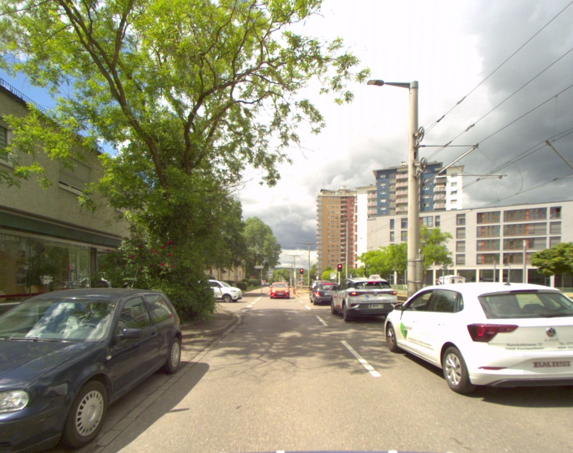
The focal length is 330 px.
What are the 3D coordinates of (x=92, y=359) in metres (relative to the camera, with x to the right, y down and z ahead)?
(-2.04, 1.39, 3.26)

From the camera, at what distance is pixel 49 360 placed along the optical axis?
313cm

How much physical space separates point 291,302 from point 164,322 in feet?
65.3

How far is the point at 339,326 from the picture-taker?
1153 cm

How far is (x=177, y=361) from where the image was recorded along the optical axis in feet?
17.9

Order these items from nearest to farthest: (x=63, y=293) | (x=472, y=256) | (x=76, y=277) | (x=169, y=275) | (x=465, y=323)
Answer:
(x=465, y=323) < (x=169, y=275) < (x=63, y=293) < (x=76, y=277) < (x=472, y=256)

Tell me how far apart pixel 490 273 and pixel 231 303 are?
230 feet

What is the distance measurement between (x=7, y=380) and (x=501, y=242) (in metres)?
78.8

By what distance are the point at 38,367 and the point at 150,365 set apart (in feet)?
5.26

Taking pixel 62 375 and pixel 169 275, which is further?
pixel 169 275

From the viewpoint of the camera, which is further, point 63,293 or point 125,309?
point 63,293

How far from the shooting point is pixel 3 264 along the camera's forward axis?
10025mm

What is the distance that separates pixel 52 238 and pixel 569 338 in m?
13.4

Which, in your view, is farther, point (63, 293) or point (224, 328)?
point (63, 293)

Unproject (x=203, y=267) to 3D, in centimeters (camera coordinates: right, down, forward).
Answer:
(-306, 152, 1197)

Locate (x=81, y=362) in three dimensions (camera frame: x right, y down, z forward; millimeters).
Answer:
(-2083, 1370, 3147)

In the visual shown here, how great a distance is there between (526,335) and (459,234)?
7497 centimetres

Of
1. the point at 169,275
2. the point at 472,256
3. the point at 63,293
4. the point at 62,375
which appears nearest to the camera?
the point at 62,375

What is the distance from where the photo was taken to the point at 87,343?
3.60m

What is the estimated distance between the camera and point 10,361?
3084mm

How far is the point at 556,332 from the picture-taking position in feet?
12.3

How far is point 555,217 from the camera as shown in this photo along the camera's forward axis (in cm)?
6434

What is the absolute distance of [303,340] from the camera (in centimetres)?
894
